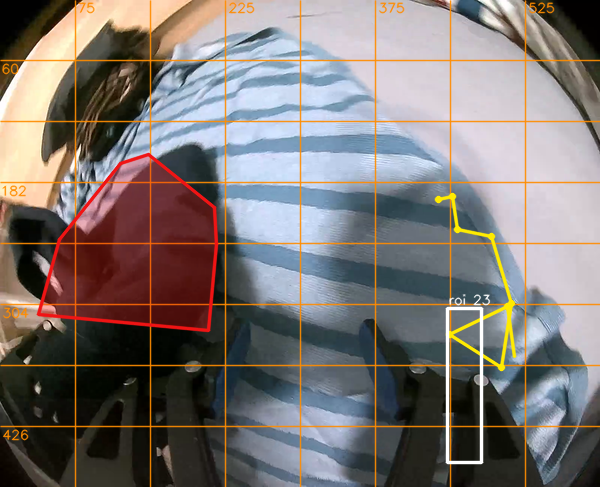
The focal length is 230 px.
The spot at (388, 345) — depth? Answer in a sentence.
The camera is separated from the spot at (388, 345) by 85 mm.
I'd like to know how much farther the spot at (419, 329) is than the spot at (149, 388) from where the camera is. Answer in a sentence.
The distance from the camera to the spot at (419, 329) exceeds that to the spot at (149, 388) by 37 mm.
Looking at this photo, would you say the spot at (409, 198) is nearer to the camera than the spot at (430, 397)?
no
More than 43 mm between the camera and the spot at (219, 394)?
yes
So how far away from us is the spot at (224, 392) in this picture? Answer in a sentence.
The spot at (224, 392) sits 70 mm from the camera.
